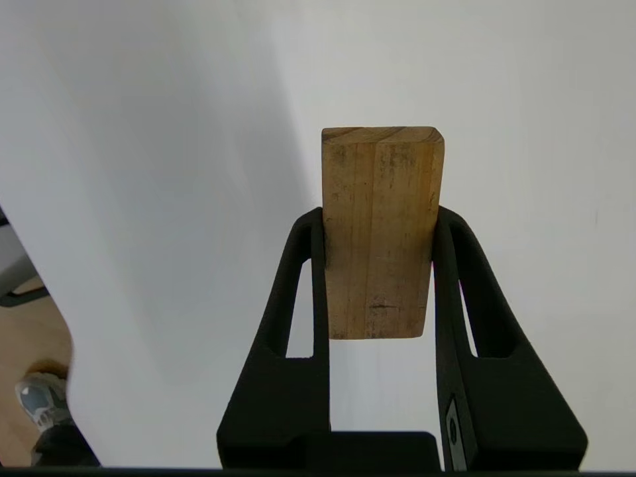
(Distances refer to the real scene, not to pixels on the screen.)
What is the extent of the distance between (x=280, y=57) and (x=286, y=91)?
2.4cm

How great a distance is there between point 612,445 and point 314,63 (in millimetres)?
553

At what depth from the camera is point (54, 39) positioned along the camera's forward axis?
11.39 inches

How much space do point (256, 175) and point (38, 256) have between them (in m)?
0.172

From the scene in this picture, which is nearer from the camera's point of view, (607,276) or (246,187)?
(246,187)

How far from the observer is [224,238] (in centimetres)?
34.6

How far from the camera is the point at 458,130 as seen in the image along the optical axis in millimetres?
357

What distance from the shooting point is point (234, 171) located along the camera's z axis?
1.093 ft

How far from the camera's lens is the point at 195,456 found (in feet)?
1.299

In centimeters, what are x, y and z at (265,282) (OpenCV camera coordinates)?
(-4.3, 3.7, 36.3)

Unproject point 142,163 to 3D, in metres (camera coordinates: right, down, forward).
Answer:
(-0.129, -0.055, 0.319)

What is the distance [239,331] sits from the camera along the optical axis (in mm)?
370

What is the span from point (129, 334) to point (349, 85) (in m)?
0.267

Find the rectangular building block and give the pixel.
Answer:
(381, 232)

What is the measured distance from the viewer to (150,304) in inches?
13.77

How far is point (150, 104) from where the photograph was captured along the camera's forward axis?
1.016ft

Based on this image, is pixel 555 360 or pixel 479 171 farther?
pixel 555 360

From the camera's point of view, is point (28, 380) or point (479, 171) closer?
point (479, 171)
